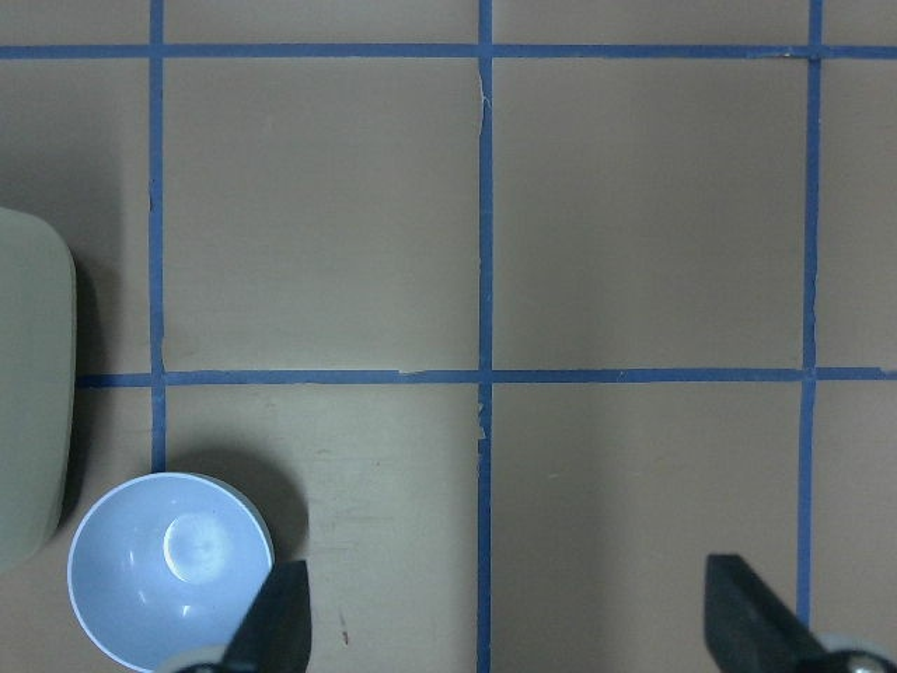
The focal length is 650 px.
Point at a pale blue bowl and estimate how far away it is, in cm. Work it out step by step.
Pixel: (170, 554)
Endpoints: (136, 480), (199, 646)
Span in the image = √((199 - 136)² + (646 - 480)²) = 178 px
Physical span ≈ 12.7 cm
Distance = focal length × physical span / span in the image = 650 × 12.7 / 178 = 46.4 cm
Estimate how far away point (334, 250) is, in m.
0.477
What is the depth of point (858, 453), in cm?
48.3
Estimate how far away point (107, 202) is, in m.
0.474
